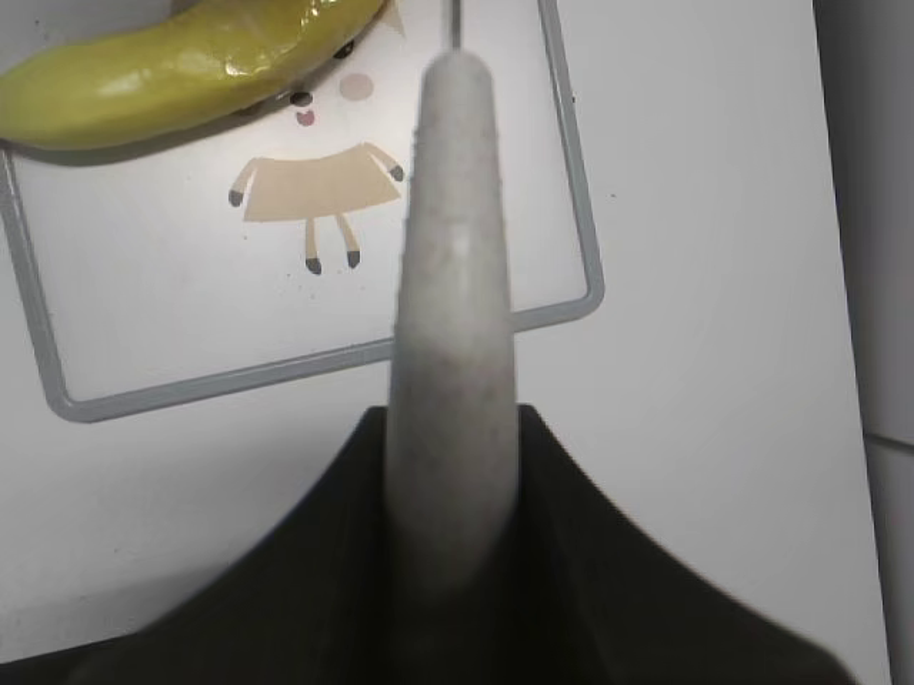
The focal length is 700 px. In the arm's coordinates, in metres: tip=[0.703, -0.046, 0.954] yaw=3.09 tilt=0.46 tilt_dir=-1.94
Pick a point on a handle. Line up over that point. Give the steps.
Handle: at (450, 328)
Where the gripper would land: (453, 462)
Gap right in the picture: about -0.006 m
Gap up in the picture: about 0.024 m
Picture right, in the arm's axes = (cos(yaw), sin(yaw)) = (cos(3.09), sin(3.09)) = (-0.999, 0.052)
Picture up, in the arm's axes = (-sin(yaw), cos(yaw)) = (-0.052, -0.999)
Move = gap right * picture right + gap up * picture up = -0.006 * (-0.999, 0.052) + 0.024 * (-0.052, -0.999) = (0.005, -0.024) m
Goal = tip + move = (0.703, -0.046) + (0.005, -0.024) = (0.708, -0.070) m
Distance to move = sqrt(0.005^2 + (-0.024)^2) = 0.025 m
Lined up before the move (within 0.02 m)? 0.025 >= 0.02, so no
